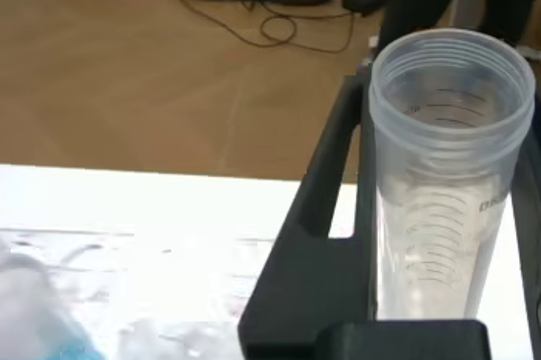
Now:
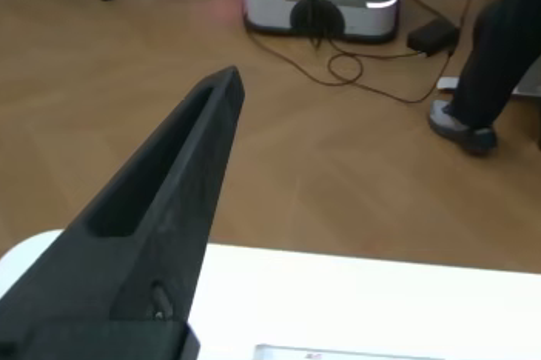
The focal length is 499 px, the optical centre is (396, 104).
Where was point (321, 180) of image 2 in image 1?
[248, 138]
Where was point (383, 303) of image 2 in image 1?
[171, 206]
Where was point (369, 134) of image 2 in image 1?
[298, 93]
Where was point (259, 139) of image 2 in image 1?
[187, 100]
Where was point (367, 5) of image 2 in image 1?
out of view
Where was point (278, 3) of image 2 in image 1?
out of view
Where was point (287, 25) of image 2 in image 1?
out of view
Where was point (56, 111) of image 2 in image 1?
out of view
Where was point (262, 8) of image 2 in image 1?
out of view
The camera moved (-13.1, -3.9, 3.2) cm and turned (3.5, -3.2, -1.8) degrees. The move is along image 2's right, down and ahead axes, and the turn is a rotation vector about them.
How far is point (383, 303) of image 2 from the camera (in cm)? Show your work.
Same point in image 1: (171, 206)
Lens distortion: small
Without the rotation = (171, 206) rotated by (-3.5, 3.2, 1.8) degrees = (197, 229)
Disparity in x = 197 - 383 = -186 px
Pixels from centre = 197 - 396 = -199 px
Depth = (focal length * move right - pixels from centre * move ahead) / disparity = (499 * (-13.1) - (-199) * 3.2) / (-186) = (-6536.9 - (-636.8)) / (-186) = -5900.1 / (-186) = 31.7 cm
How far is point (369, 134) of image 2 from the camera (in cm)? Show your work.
Same point in image 1: (298, 93)
Lens distortion: small
Without the rotation = (298, 93) rotated by (-3.5, 3.2, 1.8) degrees = (327, 121)
Disparity in x = 327 - 369 = -42 px
Pixels from centre = 327 - 396 = -69 px
Depth = (focal length * move right - pixels from centre * move ahead) / disparity = (499 * (-13.1) - (-69) * 3.2) / (-42) = (-6536.9 - (-220.8)) / (-42) = -6316.1 / (-42) = 150.4 cm
